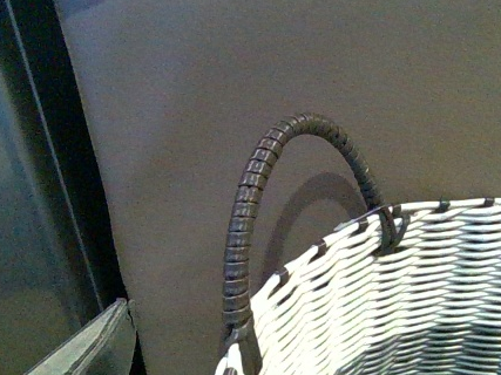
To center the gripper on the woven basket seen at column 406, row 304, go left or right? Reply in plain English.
The woven basket seen at column 406, row 304 lies to the gripper's right.
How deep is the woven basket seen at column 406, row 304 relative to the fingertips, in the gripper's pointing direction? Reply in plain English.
Looking down the gripper's axis, the fingertips are behind the woven basket seen at column 406, row 304 by 7.3 inches.
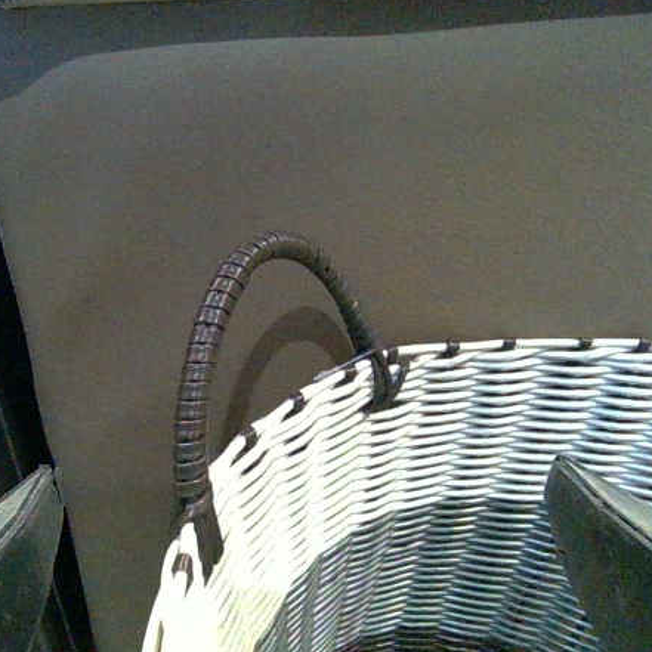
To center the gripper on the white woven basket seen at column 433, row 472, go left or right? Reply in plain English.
The white woven basket seen at column 433, row 472 lies to the gripper's right.
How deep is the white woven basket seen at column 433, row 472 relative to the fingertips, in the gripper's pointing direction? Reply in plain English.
Looking down the gripper's axis, the fingertips are behind the white woven basket seen at column 433, row 472 by 7.5 inches.
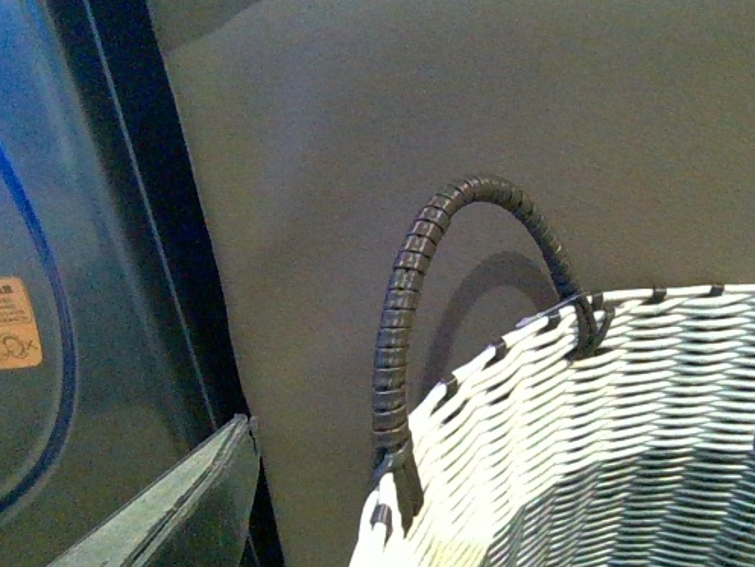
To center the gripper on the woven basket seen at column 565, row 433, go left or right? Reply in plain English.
The woven basket seen at column 565, row 433 lies to the gripper's right.
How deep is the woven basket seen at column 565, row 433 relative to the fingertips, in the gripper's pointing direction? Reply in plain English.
Looking down the gripper's axis, the fingertips are behind the woven basket seen at column 565, row 433 by 6.7 inches.
